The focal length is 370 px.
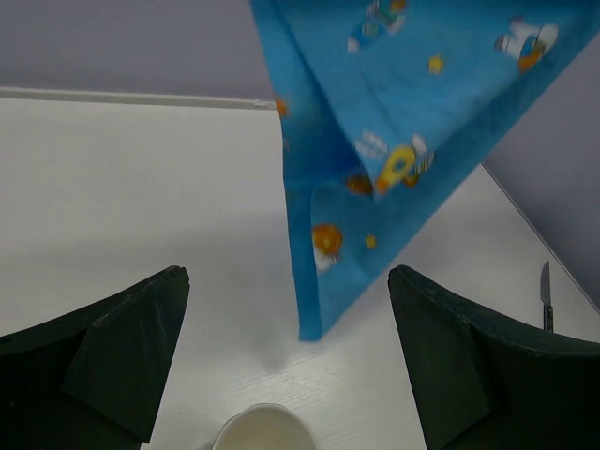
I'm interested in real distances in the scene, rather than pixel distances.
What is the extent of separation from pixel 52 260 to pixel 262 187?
28.3 centimetres

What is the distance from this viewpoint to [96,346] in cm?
8.4

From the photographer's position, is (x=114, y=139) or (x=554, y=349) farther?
(x=114, y=139)

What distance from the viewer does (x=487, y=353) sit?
0.072 m

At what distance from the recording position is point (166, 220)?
461 millimetres

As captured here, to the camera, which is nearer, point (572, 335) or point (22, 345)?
point (22, 345)

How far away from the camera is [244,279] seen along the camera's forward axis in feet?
1.483

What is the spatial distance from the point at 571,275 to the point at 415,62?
67.4 cm

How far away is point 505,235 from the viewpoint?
2.332 feet

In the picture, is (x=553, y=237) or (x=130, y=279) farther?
(x=553, y=237)

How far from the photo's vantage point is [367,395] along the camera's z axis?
16.66 inches

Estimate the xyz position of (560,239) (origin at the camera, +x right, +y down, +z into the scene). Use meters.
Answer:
(0.545, 0.019, 0.768)

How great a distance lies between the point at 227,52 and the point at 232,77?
49mm

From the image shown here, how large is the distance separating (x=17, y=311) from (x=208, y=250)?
19.8cm

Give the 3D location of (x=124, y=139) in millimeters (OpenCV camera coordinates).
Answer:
(-253, -129, 517)

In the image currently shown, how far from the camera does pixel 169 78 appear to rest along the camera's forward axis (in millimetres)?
592

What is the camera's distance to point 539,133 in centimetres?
78.1

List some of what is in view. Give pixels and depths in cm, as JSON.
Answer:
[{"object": "cup", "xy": [262, 427], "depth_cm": 27.7}]
